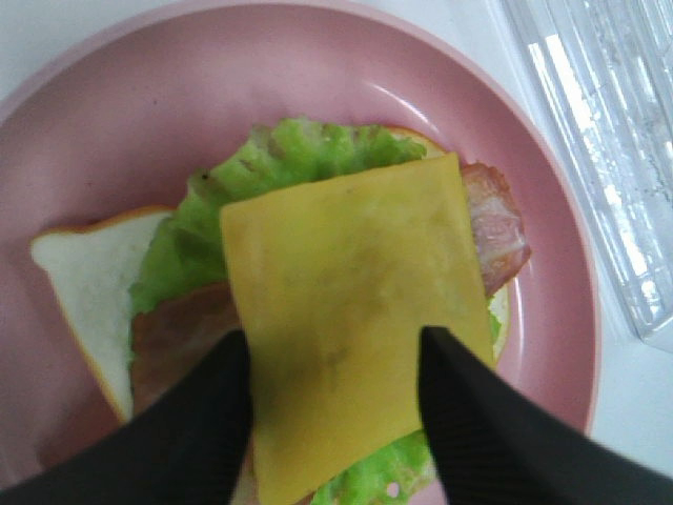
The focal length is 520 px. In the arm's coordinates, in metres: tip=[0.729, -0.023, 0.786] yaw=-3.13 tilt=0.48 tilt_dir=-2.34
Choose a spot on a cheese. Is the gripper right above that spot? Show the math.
Cheese: at (347, 315)
Where the gripper would land: (325, 359)
Gap right in the image ≈ 0.006 m
Gap up in the image ≈ 0.010 m
Image right, in the arm's axes = (cos(yaw), sin(yaw)) = (cos(-3.13), sin(-3.13)) = (-1.000, -0.012)
Image up, in the arm's axes = (-sin(yaw), cos(yaw)) = (0.012, -1.000)
Move = gap right · image right + gap up · image up = 0.006 · (-1.000, -0.012) + 0.010 · (0.012, -1.000) = (-0.006, -0.010) m
Goal = tip + move = (0.729, -0.023) + (-0.006, -0.010) = (0.723, -0.033) m
Distance to move = √((-0.006)² + (-0.010)²) = 0.012 m
Lined up (within 0.02 m)? 0.012 < 0.02, so yes
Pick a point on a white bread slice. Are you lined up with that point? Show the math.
White bread slice: at (84, 263)
Where the gripper would land: (325, 359)
Gap right in the image ≈ -0.055 m
Gap up in the image ≈ 0.022 m
Image right, in the arm's axes = (cos(yaw), sin(yaw)) = (cos(-3.13), sin(-3.13)) = (-1.000, -0.012)
Image up, in the arm's axes = (-sin(yaw), cos(yaw)) = (0.012, -1.000)
Move = gap right · image right + gap up · image up = -0.055 · (-1.000, -0.012) + 0.022 · (0.012, -1.000) = (0.055, -0.021) m
Goal = tip + move = (0.729, -0.023) + (0.055, -0.021) = (0.784, -0.044) m
Distance to move = √(0.055² + (-0.021)²) = 0.059 m
Lined up (within 0.02 m)? 0.059 ≥ 0.02, so no
